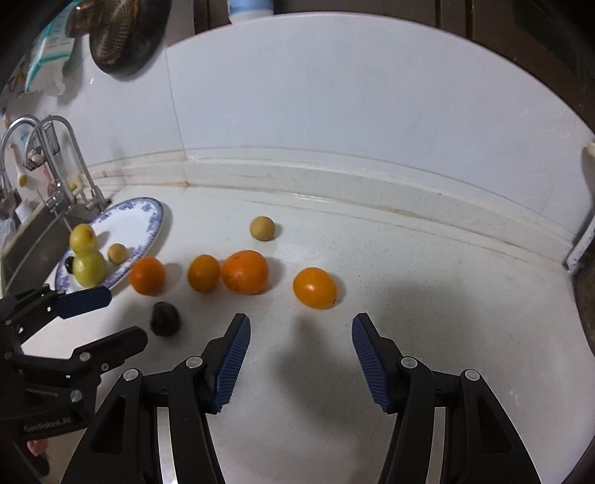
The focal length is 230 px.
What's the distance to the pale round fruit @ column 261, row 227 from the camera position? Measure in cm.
approx. 23.1 centimeters
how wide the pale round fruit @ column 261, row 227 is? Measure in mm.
approx. 27 millimeters
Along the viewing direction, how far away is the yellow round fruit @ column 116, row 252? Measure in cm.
approx. 21.1 centimeters
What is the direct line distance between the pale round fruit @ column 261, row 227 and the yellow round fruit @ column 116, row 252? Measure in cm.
approx. 18.6 centimeters
